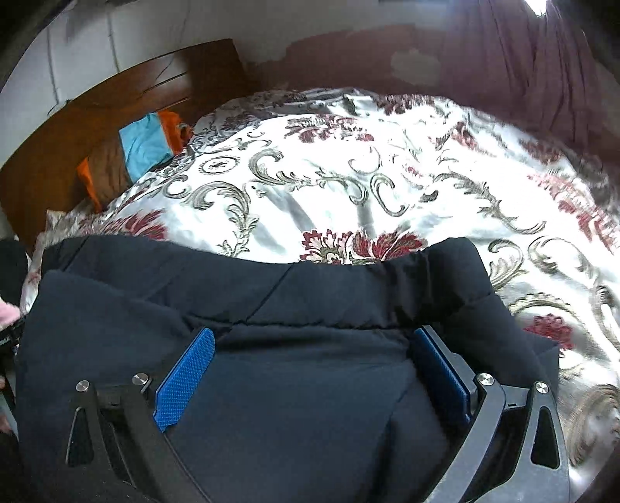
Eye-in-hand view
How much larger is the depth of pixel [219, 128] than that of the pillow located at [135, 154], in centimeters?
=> Roughly 23.1 centimeters.
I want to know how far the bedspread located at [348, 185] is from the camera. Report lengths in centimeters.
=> Roughly 28.6 centimeters.
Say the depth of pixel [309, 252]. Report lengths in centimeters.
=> Roughly 24.7 centimeters.
